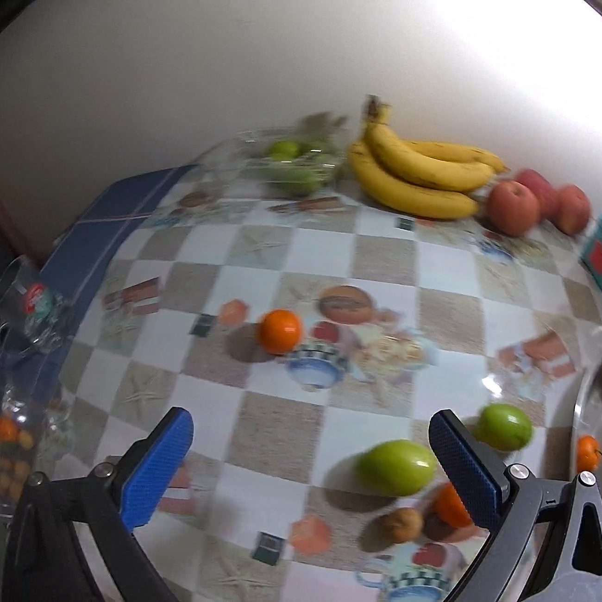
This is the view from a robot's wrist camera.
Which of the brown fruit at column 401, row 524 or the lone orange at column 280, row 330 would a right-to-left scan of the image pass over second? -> the lone orange
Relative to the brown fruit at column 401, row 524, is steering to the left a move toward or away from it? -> away from
